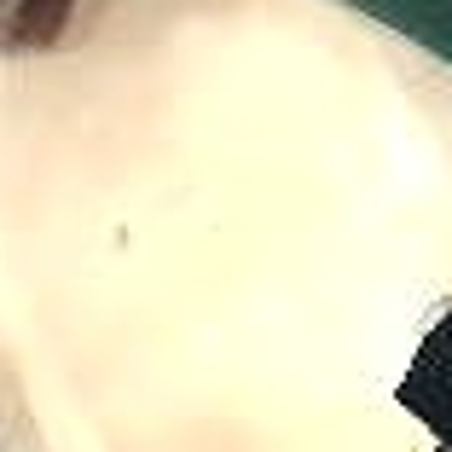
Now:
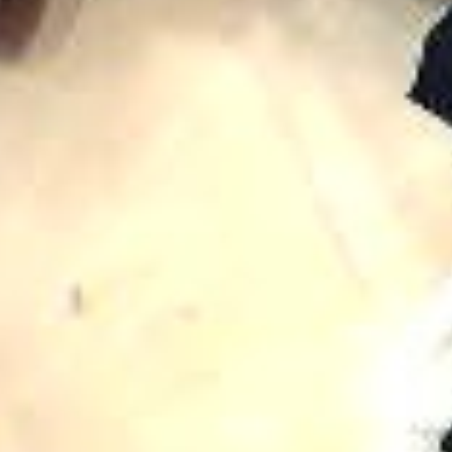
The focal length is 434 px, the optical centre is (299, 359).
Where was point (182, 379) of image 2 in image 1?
[218, 292]
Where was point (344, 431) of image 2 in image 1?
[347, 309]
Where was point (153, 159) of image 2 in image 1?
[184, 117]
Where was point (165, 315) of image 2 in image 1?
[201, 241]
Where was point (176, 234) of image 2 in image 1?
[207, 174]
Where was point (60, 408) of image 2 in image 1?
[111, 344]
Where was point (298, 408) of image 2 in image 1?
[311, 297]
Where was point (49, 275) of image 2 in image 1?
[98, 227]
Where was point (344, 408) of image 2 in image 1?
[346, 290]
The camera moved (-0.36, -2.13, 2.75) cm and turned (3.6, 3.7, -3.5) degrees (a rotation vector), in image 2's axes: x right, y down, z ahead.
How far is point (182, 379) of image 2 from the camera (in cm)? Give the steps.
Same point in image 1: (218, 292)
Lens distortion: small
Without the rotation = (218, 292) rotated by (-3.6, -3.7, 3.5) degrees = (193, 313)
Disparity in y = 313 - 379 = -66 px
Pixels from centre = 313 - 359 = -46 px
Depth = (focal length × move down - pixels from centre × move ahead) / disparity = (434 × (-2.13) - (-46) × 2.75) / (-66) = (-924.42 - (-126.5)) / (-66) = -797.92 / (-66) = 12.1 cm
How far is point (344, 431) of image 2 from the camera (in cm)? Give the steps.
Same point in image 1: (347, 309)
Lens distortion: small
Without the rotation = (347, 309) rotated by (-3.6, -3.7, 3.5) degrees = (321, 339)
Disparity in y = 339 - 431 = -92 px
Pixels from centre = 339 - 359 = -20 px
Depth = (focal length × move down - pixels from centre × move ahead) / disparity = (434 × (-2.13) - (-20) × 2.75) / (-92) = (-924.42 - (-55)) / (-92) = -869.42 / (-92) = 9.5 cm
